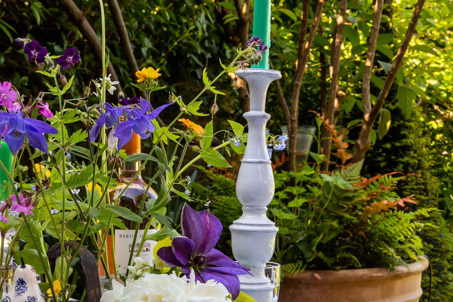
Q: From where this photo was taken, how far away is the spot at pixel (250,160)?
(a) 1.25 metres (b) 0.78 metres (c) 0.48 metres (d) 0.30 metres
A: a
Q: From the camera's point of view, which is nearer: the spot at pixel (265,187) or the spot at pixel (170,295)?
(a) the spot at pixel (170,295) (b) the spot at pixel (265,187)
A: a
Q: Distance of the white wooden candlestick @ (255,193) relative to the rose wine bottle @ (132,203)?
(a) 0.17 metres (b) 0.10 metres
A: a
Q: Which sits further from the lens, the white wooden candlestick or the spot at pixel (21,295)?
(a) the white wooden candlestick (b) the spot at pixel (21,295)
A: a
